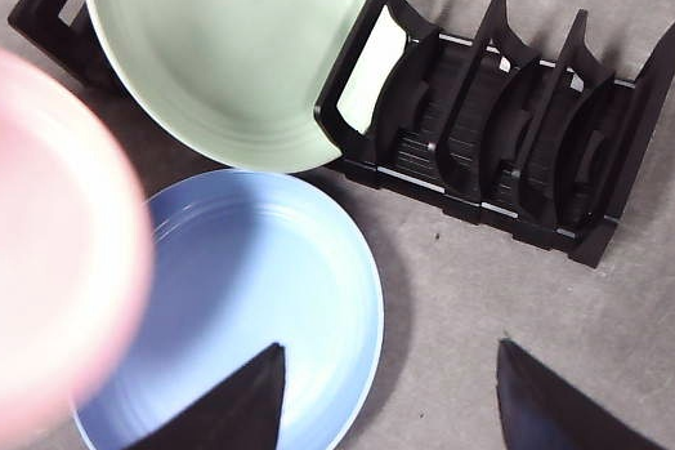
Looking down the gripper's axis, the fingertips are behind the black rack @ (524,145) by 183 mm.
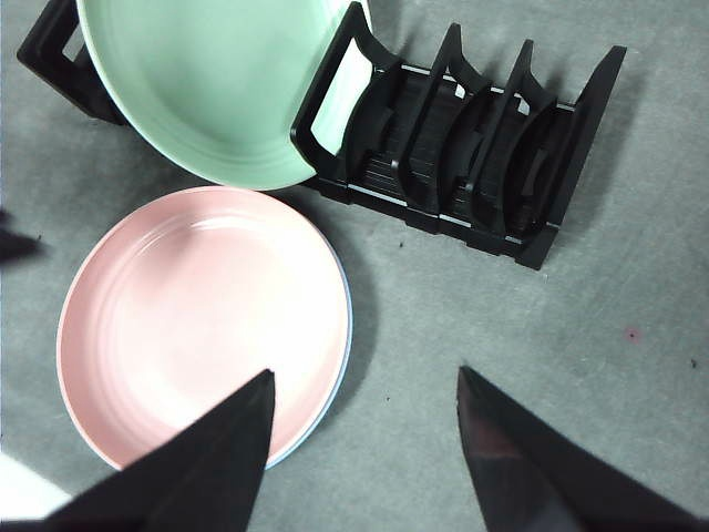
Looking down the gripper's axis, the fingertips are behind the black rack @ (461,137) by 259 mm.
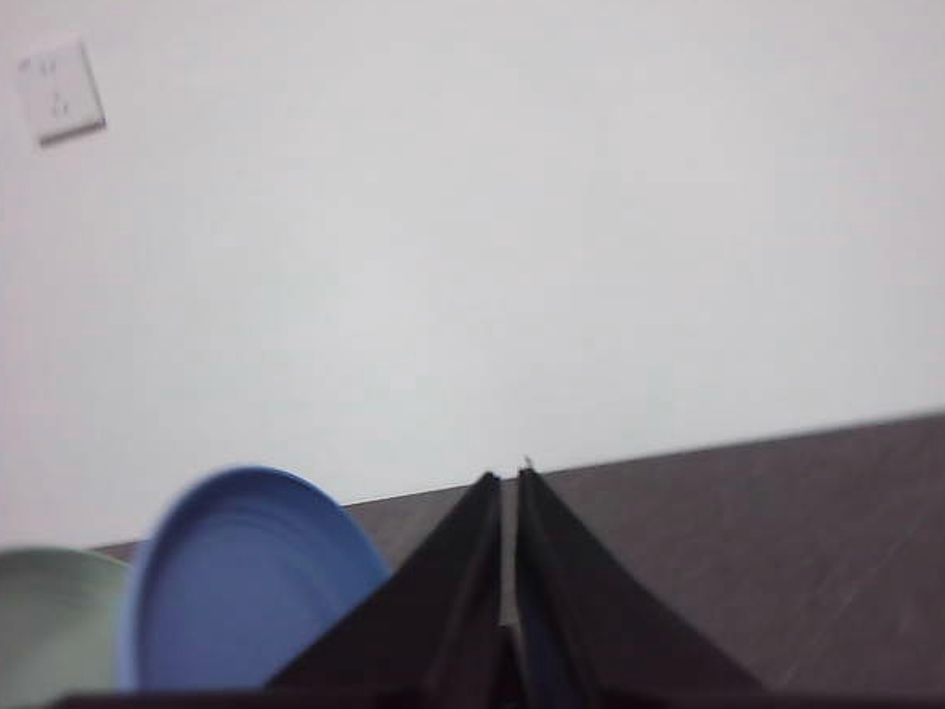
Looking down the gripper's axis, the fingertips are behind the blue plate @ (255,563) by 189 mm.
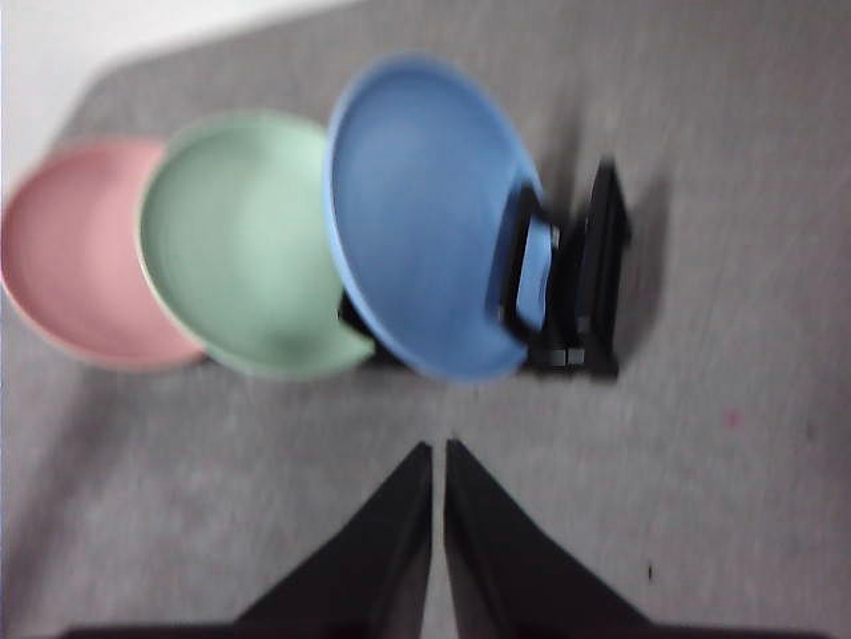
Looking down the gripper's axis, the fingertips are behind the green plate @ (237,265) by 313 mm.
